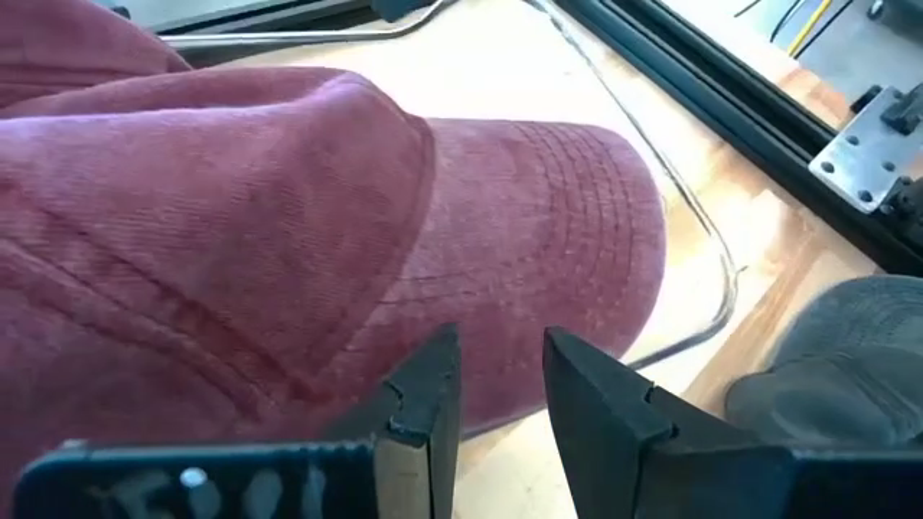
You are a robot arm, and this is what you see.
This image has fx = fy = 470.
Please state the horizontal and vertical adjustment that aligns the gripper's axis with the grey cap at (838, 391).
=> Right 6.5in / down 3.0in.
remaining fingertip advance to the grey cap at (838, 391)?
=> 3.5in.
